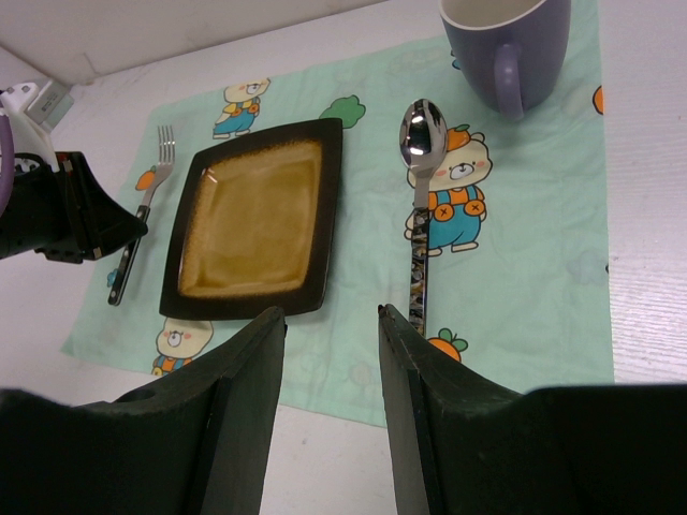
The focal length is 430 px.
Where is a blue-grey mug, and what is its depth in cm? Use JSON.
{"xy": [509, 43], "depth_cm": 26.6}
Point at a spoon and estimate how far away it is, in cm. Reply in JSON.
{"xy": [423, 126], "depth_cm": 35.3}
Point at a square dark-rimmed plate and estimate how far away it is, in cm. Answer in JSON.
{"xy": [249, 251], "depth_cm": 41.7}
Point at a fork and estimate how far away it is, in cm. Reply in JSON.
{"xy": [165, 136], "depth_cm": 56.6}
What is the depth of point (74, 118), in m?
0.722
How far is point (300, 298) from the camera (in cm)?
35.4
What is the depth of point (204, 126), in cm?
53.4
